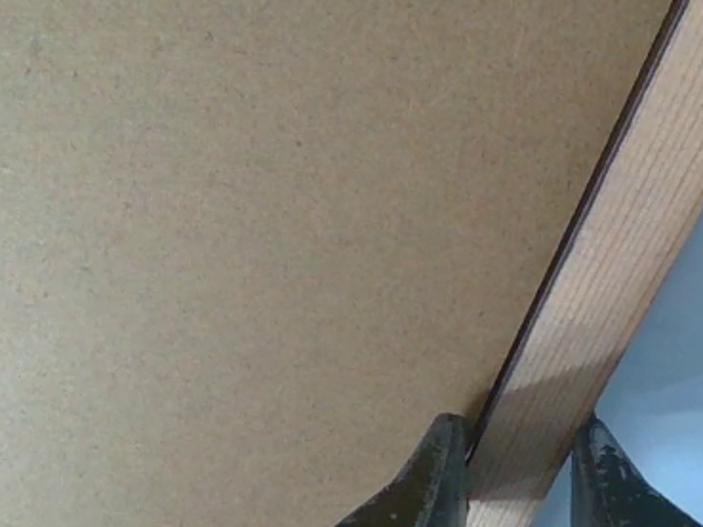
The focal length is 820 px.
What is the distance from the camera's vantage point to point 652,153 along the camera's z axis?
0.360 feet

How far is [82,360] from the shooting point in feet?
0.591

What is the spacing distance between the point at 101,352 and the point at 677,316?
11.4 centimetres

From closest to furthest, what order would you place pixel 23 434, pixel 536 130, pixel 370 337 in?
pixel 536 130, pixel 370 337, pixel 23 434

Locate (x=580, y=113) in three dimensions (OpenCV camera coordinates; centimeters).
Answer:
(3.7, -2.5, 13.1)

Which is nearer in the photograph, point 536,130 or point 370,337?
point 536,130

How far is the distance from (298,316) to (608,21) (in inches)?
3.05

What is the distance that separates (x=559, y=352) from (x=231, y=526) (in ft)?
0.308

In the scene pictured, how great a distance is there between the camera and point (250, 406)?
6.79 inches

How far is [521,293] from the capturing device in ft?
0.476

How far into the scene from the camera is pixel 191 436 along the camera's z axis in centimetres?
18.0

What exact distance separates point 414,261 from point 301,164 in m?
0.026

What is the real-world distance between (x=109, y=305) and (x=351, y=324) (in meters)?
0.049

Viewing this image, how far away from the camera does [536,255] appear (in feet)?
0.465

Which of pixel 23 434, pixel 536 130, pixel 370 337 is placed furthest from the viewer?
pixel 23 434

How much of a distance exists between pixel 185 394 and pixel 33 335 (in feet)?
0.107

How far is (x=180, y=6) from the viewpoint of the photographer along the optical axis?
0.147 m

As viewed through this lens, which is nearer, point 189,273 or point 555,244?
point 555,244

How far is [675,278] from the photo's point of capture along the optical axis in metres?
0.136

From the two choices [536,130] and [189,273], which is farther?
[189,273]

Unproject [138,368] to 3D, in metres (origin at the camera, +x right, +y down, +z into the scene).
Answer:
(-0.042, 0.022, 0.177)

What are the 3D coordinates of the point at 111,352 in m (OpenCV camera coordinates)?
(-0.047, 0.019, 0.177)

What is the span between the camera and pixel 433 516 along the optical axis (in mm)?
95
